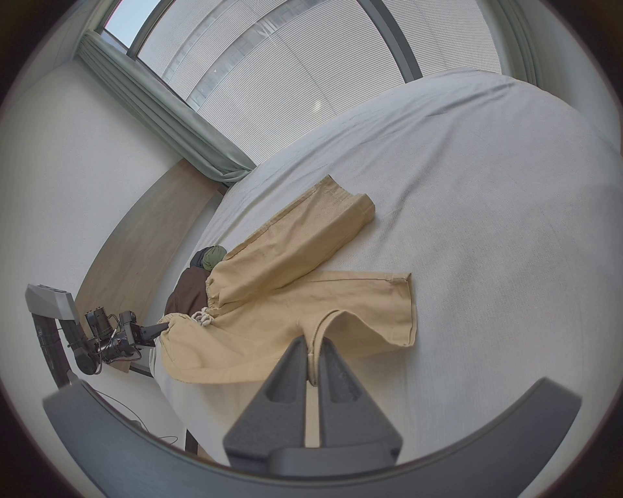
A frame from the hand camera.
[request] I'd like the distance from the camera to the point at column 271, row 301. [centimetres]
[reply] 27.5
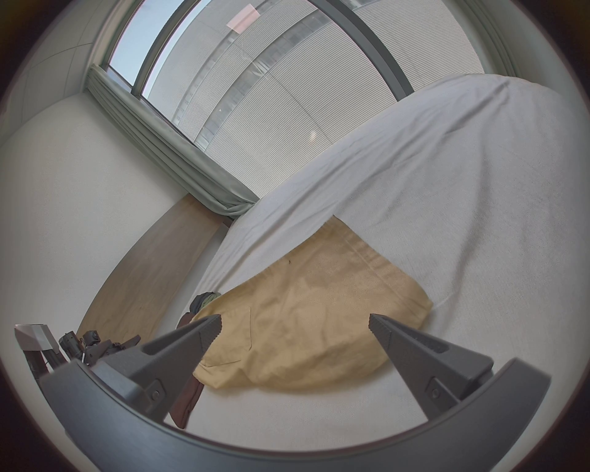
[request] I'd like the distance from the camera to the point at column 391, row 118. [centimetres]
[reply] 52.8
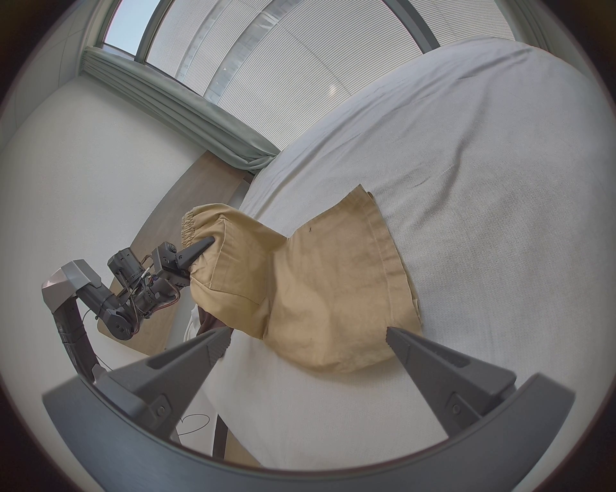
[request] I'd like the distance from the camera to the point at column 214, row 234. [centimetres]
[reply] 25.1
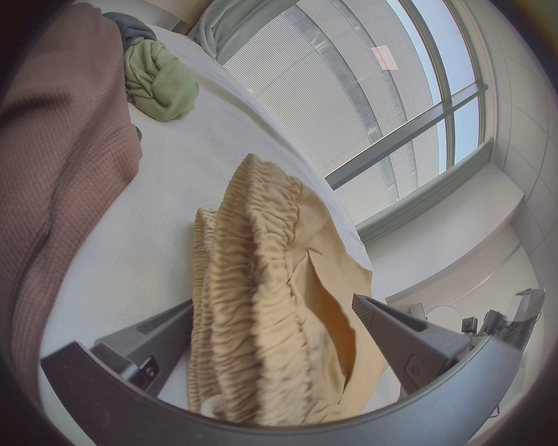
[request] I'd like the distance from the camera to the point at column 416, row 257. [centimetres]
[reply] 139.4
